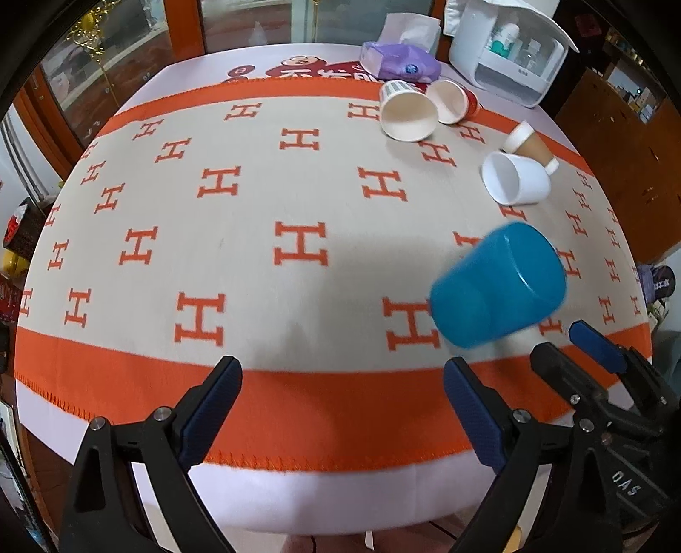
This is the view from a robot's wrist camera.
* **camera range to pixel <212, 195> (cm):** 23.7
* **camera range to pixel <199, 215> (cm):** 22.7
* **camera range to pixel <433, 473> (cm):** 16.4
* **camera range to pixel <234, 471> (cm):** 15.2
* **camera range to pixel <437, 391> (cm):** 19.0
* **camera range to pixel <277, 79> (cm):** 33.9
